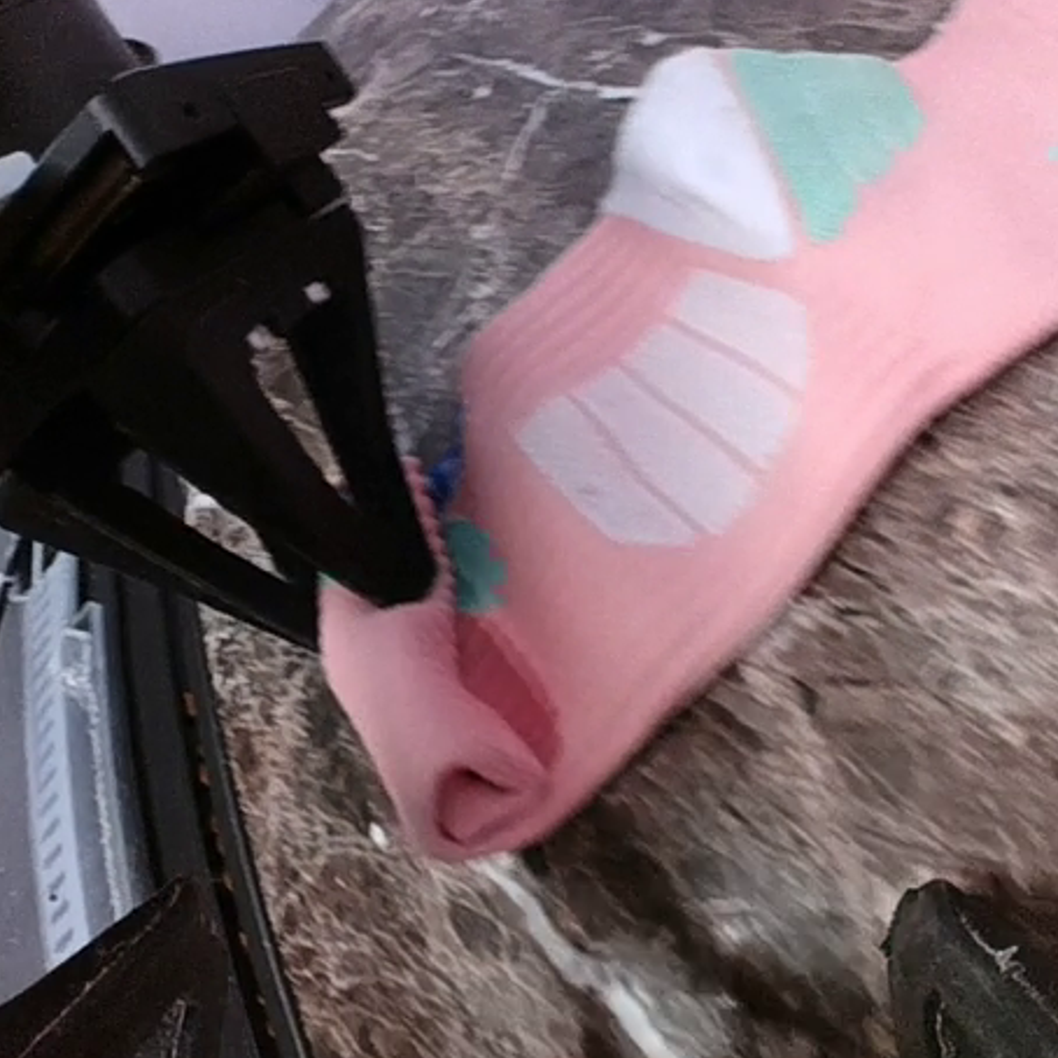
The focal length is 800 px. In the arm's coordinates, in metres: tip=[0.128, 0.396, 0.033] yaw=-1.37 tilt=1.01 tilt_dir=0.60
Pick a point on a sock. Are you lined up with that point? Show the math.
Sock: pixel (833, 241)
Spot straight below the gripper: (663, 928)
Offset right in the picture ~ 0.048 m
Offset up in the picture ~ 0.109 m
Picture right, in the arm's axes = (cos(yaw), sin(yaw)) = (cos(-1.37), sin(-1.37)) = (0.199, -0.980)
Picture up, in the arm's axes = (-sin(yaw), cos(yaw)) = (0.980, 0.199)
Move = offset right * picture right + offset up * picture up = 0.048 * (0.199, -0.980) + 0.109 * (0.980, 0.199) = (0.116, -0.025) m
Target = tip + move = (0.128, 0.396) + (0.116, -0.025) = (0.244, 0.371) m
Length of the move = sqrt(0.116**2 + (-0.025)**2) = 0.119 m
Lined up (within 0.02 m)? 0.119 >= 0.02, so no
